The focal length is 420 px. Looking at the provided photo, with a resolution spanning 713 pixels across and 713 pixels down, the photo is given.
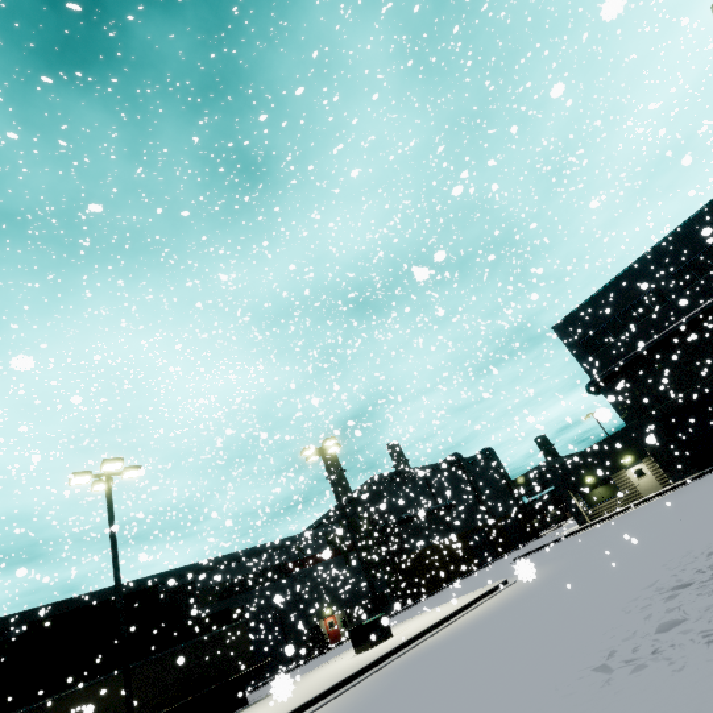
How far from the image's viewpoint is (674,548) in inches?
380

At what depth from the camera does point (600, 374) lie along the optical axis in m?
32.9

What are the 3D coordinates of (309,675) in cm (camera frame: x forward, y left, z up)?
(2074, 225, -1557)

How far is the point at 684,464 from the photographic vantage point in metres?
29.3

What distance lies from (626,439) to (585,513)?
710 cm

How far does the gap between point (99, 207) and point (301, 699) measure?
1494 centimetres

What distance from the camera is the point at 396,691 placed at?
30.6 ft

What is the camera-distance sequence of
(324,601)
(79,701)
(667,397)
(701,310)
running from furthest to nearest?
1. (324,601)
2. (667,397)
3. (701,310)
4. (79,701)

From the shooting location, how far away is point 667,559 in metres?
8.93

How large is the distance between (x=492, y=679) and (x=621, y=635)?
7.27 feet

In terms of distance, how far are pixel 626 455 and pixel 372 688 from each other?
29.6 m

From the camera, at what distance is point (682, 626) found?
198 inches

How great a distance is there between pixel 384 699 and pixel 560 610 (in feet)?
14.1

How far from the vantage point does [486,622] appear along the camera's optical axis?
12.3m

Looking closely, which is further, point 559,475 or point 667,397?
point 559,475

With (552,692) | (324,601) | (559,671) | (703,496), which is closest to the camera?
(552,692)

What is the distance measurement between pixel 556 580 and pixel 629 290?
27.2 metres

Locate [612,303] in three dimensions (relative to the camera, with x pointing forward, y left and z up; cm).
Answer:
(3345, -2089, 430)

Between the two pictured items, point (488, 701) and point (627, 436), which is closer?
point (488, 701)

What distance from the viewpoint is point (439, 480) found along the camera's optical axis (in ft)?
217

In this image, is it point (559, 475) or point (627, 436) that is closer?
point (627, 436)

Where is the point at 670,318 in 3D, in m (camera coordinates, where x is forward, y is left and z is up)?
(30.46, -23.45, 2.86)

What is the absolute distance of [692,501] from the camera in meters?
16.9
